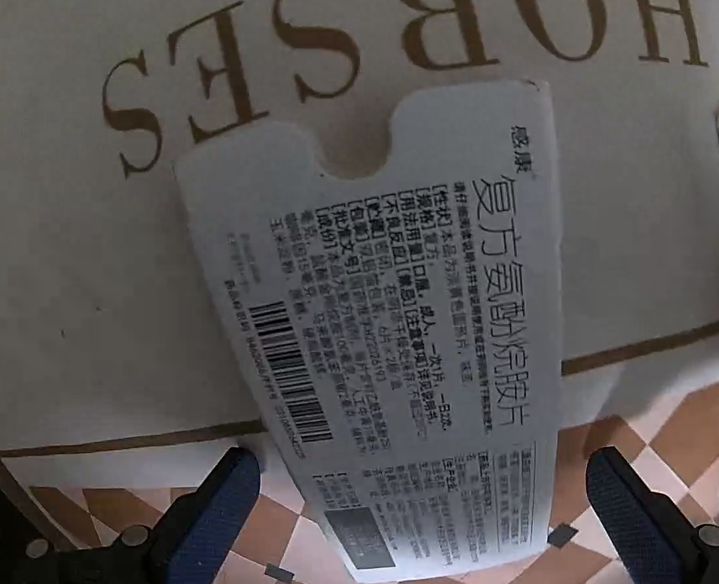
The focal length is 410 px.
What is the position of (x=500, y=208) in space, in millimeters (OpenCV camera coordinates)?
(24, -15, 67)

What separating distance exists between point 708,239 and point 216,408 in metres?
0.13

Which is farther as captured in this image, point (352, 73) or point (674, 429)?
point (674, 429)

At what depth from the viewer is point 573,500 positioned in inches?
4.24

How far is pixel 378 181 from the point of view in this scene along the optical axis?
6.8 centimetres

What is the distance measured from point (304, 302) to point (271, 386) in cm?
2.2

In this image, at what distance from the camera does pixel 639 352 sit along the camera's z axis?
0.272 feet

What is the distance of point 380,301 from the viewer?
7.6cm

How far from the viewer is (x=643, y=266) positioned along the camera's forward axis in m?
0.07

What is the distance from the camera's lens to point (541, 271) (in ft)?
0.23

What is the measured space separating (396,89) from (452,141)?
0.58 inches

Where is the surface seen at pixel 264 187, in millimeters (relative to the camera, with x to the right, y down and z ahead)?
(-17, -19, 69)

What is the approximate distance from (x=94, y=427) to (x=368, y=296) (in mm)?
108

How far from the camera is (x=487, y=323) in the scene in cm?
7.6

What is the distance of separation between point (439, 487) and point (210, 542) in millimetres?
59

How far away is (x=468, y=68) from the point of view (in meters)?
0.06

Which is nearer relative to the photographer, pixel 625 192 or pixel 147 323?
pixel 625 192

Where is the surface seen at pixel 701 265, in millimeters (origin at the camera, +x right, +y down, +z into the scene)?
(81, -9, 72)

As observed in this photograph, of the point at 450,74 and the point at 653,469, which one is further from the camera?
the point at 653,469

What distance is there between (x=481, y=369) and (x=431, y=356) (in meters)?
0.01

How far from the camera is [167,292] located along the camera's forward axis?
88 mm
